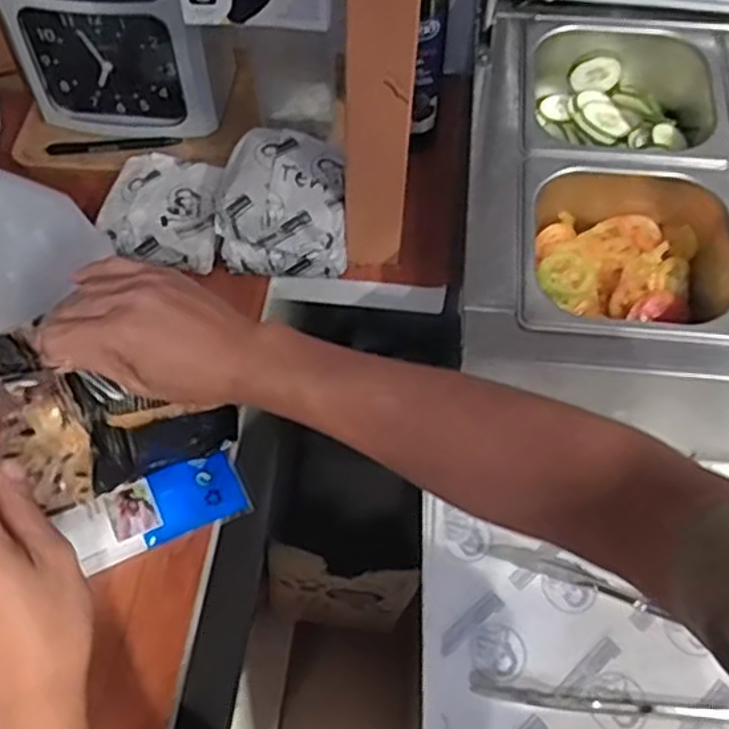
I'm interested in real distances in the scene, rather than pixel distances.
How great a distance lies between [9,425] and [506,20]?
57.0cm

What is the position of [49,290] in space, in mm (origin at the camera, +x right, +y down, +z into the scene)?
(-239, -57, 579)

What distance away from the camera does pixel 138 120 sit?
769 millimetres

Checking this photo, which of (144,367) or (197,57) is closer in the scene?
(144,367)

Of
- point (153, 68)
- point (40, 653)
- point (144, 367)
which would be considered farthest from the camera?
point (153, 68)

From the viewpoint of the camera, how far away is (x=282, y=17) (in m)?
0.573

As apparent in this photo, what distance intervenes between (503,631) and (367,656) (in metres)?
0.748

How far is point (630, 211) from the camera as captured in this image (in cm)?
66.5

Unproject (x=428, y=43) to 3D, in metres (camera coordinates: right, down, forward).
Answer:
(0.058, -0.291, 0.686)

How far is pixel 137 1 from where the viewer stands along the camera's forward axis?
65.7cm

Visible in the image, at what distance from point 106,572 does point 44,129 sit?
47.7 centimetres

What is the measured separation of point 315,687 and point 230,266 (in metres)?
0.863

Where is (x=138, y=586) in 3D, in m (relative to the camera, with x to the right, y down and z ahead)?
(-0.158, 0.155, 0.536)

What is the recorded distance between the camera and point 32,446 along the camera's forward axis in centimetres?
48.5

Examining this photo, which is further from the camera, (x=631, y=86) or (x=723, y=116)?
(x=631, y=86)

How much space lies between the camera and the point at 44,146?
0.763 m

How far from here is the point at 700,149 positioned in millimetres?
656

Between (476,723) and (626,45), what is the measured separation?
617mm

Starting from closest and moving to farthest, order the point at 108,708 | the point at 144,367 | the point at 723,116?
the point at 144,367
the point at 108,708
the point at 723,116

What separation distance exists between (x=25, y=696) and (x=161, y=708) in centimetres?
17.4

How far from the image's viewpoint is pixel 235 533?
3.110 ft

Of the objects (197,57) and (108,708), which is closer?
(108,708)

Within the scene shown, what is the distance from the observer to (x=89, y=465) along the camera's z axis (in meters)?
0.525
